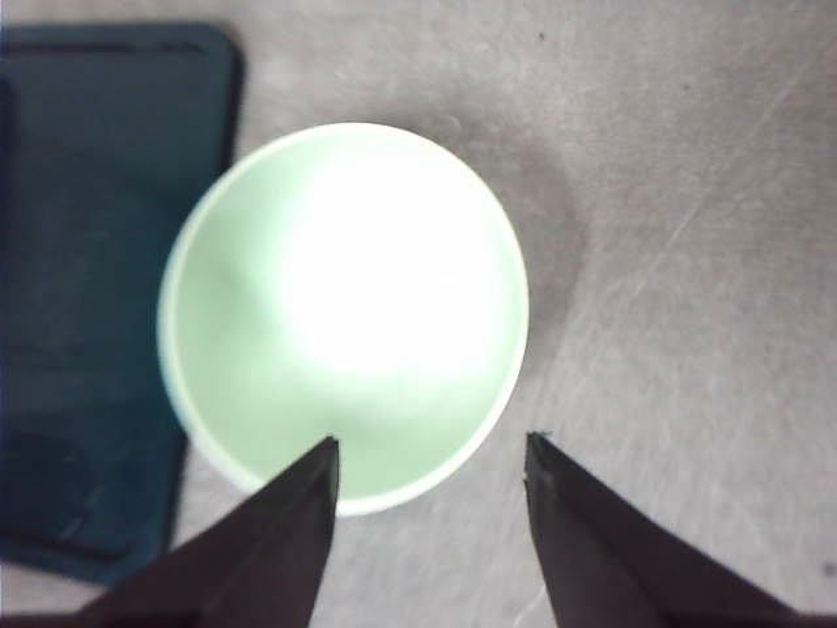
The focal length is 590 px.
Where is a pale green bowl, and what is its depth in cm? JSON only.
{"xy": [344, 297], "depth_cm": 26.8}
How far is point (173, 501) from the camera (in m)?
0.272
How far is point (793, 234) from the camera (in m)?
0.230
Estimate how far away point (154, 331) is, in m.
0.280
